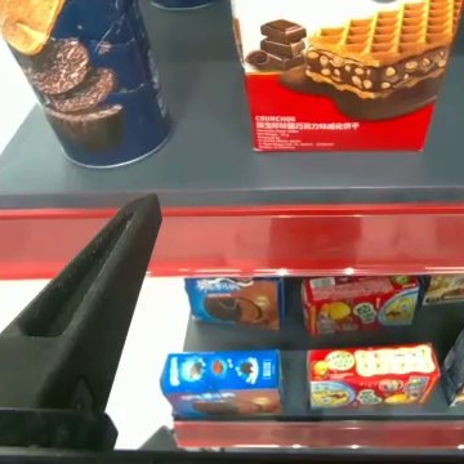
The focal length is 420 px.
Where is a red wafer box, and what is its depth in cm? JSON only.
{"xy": [370, 375], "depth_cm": 49.5}
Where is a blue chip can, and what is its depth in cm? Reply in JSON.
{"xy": [77, 39], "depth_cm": 18.2}
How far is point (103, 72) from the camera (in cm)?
19.5
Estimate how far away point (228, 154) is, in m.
0.232
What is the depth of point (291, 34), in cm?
18.5
